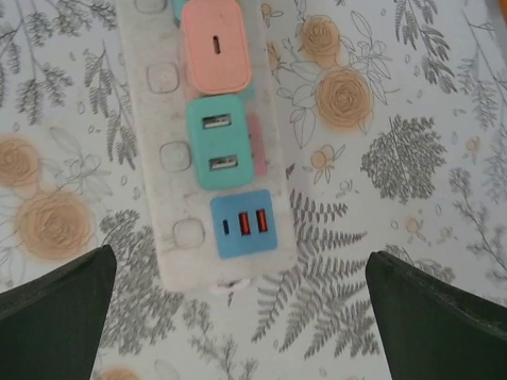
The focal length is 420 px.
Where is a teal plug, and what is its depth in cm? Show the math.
Position in the image: (217, 118)
Edges: (213, 96), (227, 188)
Span in pixels = sqrt((227 - 213)^2 + (188 - 96)^2) = 93 px
Actual span ≈ 4.0 cm
Distance = focal length * actual span / span in pixels = 420 * 4.0 / 93 = 18.1 cm
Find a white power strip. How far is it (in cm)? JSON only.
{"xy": [189, 260], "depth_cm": 22.6}
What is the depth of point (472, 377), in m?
0.080
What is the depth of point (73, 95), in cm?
24.0
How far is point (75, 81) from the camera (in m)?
0.240
